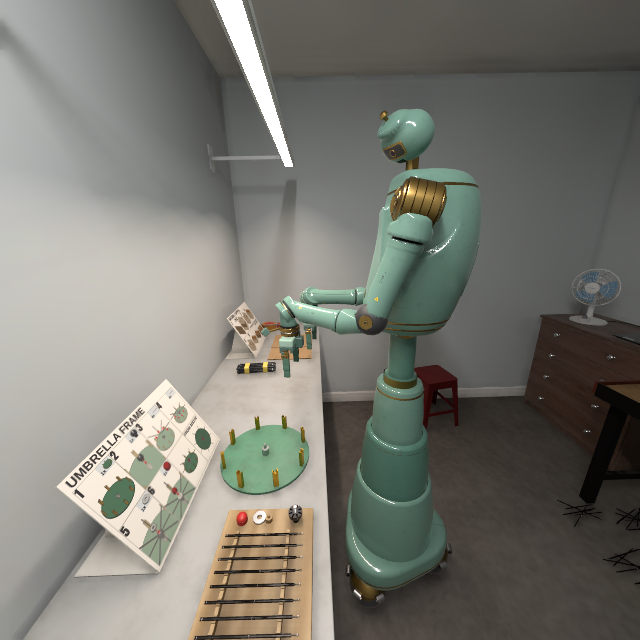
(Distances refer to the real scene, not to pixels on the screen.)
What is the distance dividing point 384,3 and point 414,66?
60.1 centimetres

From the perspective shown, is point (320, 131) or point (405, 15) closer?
point (405, 15)

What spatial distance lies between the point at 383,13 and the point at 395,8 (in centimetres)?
5.9

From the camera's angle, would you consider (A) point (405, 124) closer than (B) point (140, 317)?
Yes

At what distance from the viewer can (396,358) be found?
3.220ft

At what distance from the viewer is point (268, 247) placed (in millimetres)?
2169

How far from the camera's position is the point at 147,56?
1.01 m

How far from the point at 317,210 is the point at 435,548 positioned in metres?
2.10

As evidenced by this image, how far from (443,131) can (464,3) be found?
28.22 inches

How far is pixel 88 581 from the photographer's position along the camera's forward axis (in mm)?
608

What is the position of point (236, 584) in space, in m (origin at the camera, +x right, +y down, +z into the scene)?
(-0.174, 0.551, 0.565)

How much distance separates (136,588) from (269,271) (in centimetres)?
190.6

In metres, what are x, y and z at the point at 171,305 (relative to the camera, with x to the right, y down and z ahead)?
(-0.619, -0.060, 1.133)

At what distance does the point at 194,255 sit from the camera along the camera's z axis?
4.473 feet

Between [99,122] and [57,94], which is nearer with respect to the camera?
[57,94]

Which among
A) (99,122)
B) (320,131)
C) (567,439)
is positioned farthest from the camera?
(567,439)

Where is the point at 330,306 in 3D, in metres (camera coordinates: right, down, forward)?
(0.090, -0.116, 2.326)

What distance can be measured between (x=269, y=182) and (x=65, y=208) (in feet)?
5.19

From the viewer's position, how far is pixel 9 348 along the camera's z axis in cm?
53.2

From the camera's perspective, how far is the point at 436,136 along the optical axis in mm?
1961

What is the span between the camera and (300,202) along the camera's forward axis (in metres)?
2.07

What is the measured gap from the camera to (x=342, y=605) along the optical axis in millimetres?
1172

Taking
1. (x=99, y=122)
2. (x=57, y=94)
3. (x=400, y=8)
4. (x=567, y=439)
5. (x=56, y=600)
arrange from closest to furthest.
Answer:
(x=56, y=600), (x=57, y=94), (x=99, y=122), (x=400, y=8), (x=567, y=439)
